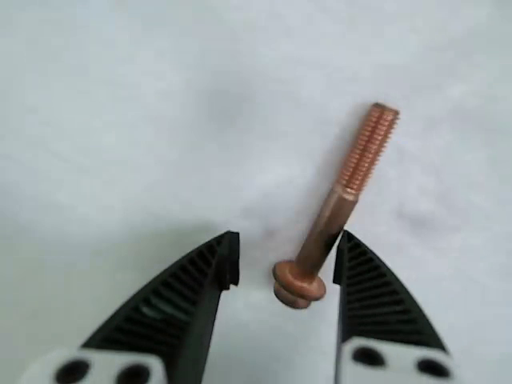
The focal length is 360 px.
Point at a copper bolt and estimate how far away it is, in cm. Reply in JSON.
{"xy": [336, 204], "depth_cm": 12.6}
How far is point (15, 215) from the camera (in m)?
0.129
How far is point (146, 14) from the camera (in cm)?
10.1
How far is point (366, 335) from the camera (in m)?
0.083
